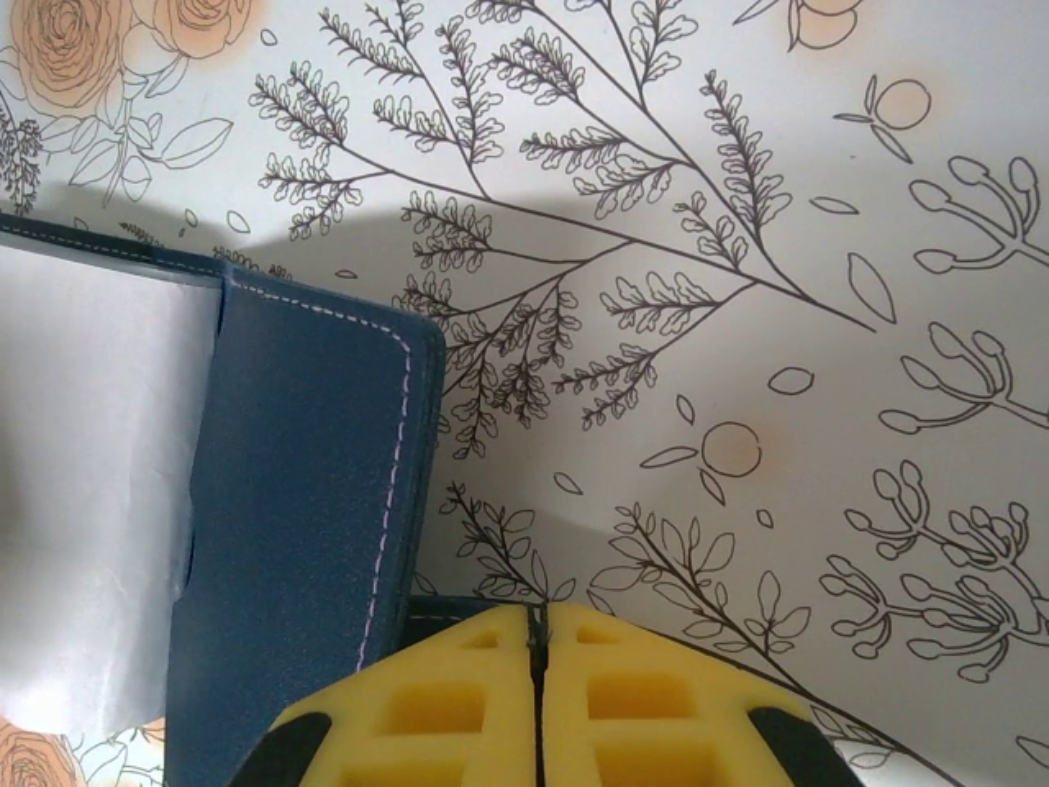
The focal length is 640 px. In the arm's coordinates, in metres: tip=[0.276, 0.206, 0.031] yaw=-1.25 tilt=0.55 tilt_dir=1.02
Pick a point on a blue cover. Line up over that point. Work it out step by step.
Blue cover: at (318, 430)
Spot straight below the gripper: (576, 594)
Gap right in the image ≈ -0.028 m
Gap up in the image ≈ 0.031 m
Image right, in the arm's axes = (cos(yaw), sin(yaw)) = (cos(-1.25), sin(-1.25)) = (0.315, -0.949)
Image up, in the arm's axes = (-sin(yaw), cos(yaw)) = (0.949, 0.315)
Move = gap right · image right + gap up · image up = -0.028 · (0.315, -0.949) + 0.031 · (0.949, 0.315) = (0.021, 0.036) m
Goal = tip + move = (0.276, 0.206) + (0.021, 0.036) = (0.297, 0.242) m
Distance to move = √(0.021² + 0.036²) = 0.042 m
Already lined up (within 0.02 m)? 0.042 ≥ 0.02, so no
